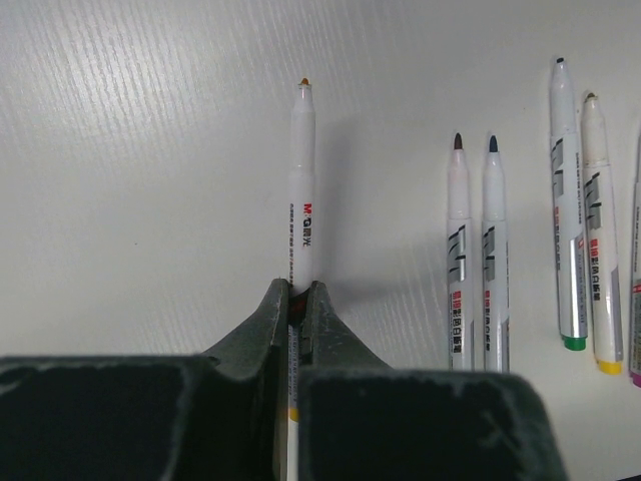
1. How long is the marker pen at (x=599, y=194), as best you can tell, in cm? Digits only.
12.9
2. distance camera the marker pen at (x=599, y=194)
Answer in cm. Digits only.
16.9
